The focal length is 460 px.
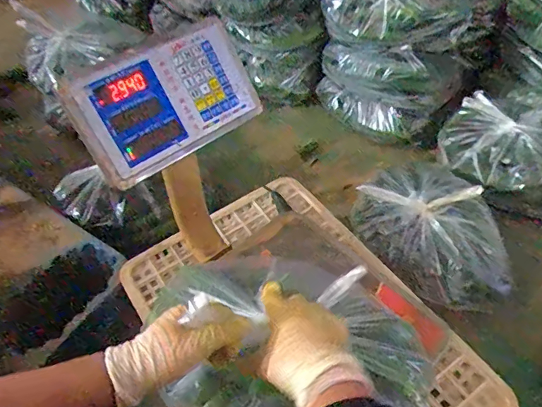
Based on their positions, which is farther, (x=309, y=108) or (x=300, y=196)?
(x=309, y=108)

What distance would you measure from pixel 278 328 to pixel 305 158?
873 mm

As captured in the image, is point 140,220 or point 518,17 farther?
point 518,17

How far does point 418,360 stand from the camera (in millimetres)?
536

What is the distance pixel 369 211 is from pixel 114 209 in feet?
1.777

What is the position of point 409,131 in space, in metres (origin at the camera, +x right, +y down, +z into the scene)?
(0.366, -0.189, 1.200)

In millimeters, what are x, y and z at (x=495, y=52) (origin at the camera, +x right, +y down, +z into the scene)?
(614, -413, 1247)

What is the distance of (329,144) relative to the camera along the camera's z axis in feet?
4.200

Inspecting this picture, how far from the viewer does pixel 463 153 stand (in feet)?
3.531

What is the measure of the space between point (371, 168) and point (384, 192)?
30.7 cm

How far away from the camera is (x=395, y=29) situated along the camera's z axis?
103.6cm

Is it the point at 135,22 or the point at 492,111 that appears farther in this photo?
the point at 135,22

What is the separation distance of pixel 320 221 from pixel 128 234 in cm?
43.0

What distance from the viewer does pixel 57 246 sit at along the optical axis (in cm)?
88.4

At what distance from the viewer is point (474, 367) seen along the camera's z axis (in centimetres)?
69.2

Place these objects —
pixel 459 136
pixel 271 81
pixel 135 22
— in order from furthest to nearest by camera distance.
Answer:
pixel 135 22 → pixel 271 81 → pixel 459 136

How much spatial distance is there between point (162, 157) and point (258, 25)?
780 mm

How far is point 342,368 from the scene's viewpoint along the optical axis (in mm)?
392

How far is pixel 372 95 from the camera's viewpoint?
117.5 centimetres

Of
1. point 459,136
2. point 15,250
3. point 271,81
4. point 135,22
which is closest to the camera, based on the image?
point 15,250

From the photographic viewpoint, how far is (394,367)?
0.510m

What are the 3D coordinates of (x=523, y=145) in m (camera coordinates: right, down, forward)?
(0.552, -0.127, 0.996)

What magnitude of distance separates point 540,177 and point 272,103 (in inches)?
28.74
